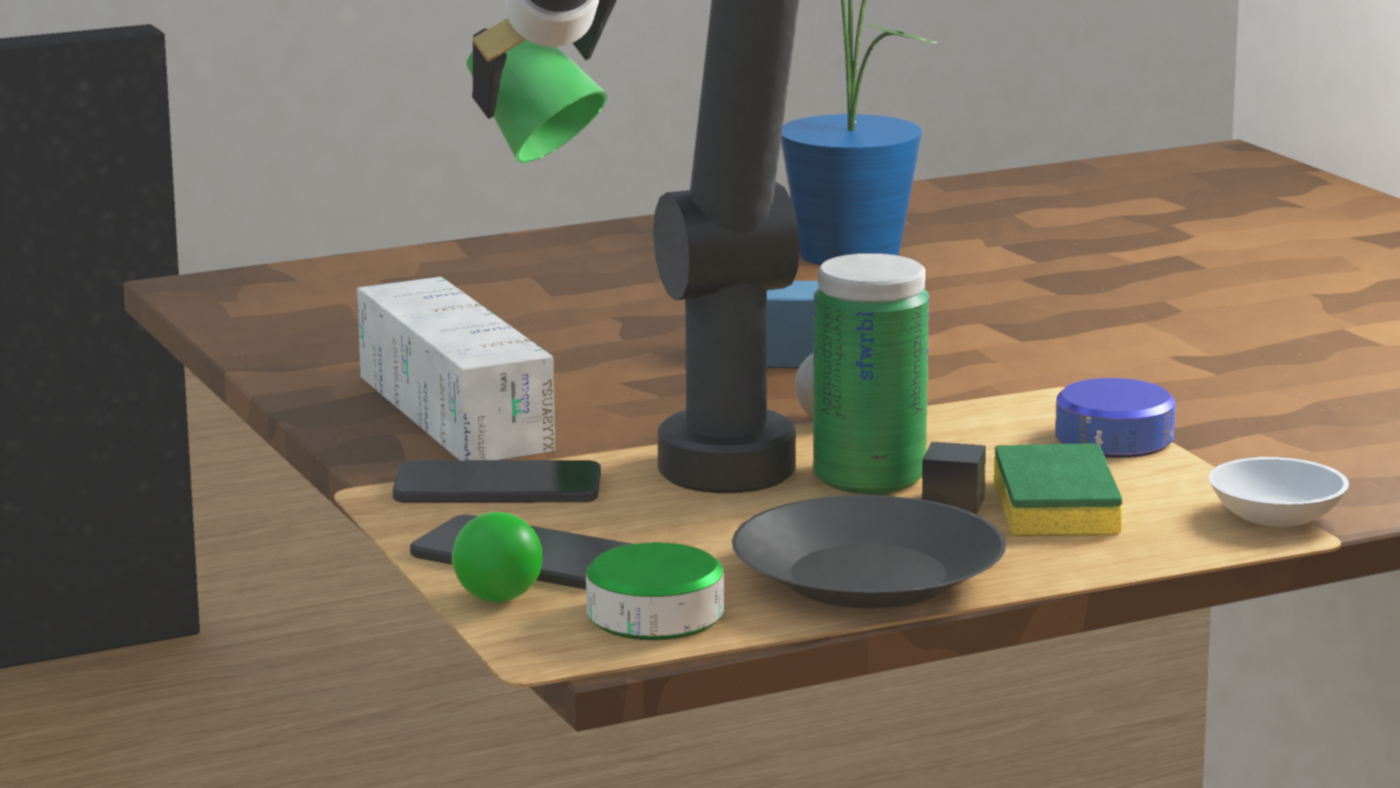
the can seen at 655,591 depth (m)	1.96
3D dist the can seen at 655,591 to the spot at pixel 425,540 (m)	0.22
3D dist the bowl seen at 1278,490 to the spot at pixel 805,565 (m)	0.35
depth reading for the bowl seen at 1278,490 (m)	2.20
